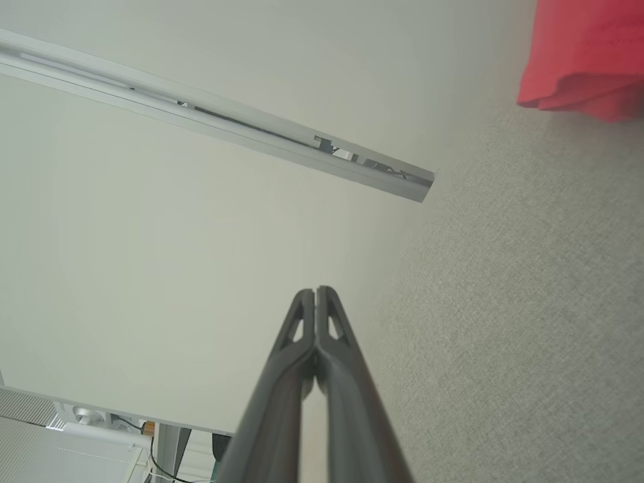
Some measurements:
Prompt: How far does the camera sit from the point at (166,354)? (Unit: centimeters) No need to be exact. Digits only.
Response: 91

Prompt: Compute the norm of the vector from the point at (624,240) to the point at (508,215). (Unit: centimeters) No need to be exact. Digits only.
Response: 9

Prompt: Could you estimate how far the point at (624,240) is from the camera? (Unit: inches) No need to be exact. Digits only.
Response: 6

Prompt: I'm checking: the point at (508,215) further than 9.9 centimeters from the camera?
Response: Yes.

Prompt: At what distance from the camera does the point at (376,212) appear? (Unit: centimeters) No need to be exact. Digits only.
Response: 74

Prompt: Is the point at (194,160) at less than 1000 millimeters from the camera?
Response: Yes.

